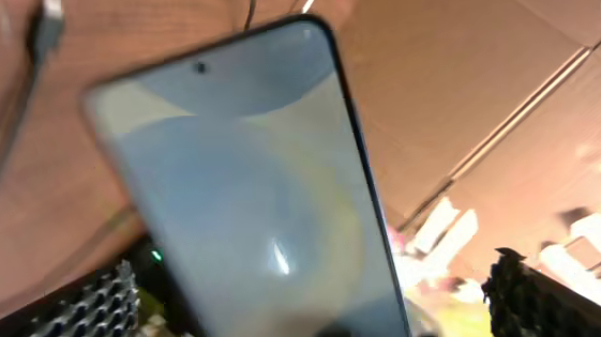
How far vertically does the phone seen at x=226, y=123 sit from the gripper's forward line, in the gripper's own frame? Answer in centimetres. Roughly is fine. up 4
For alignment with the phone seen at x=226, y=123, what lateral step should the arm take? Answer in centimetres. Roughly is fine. left 2
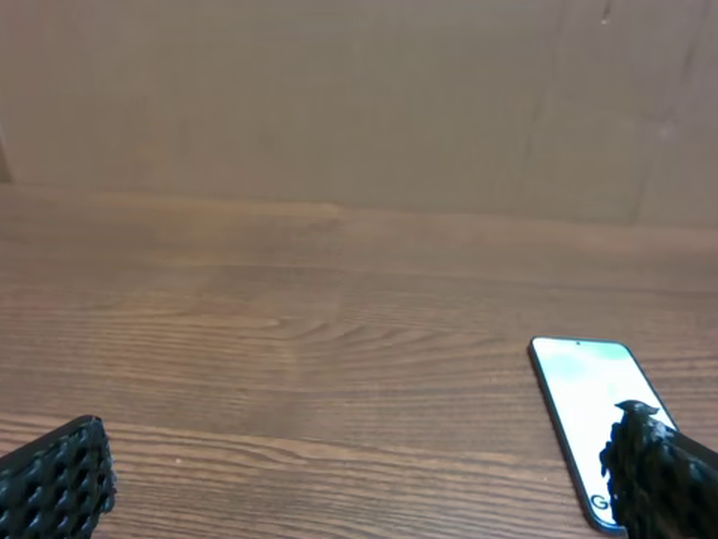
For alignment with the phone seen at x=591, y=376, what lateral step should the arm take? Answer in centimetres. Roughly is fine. right 18
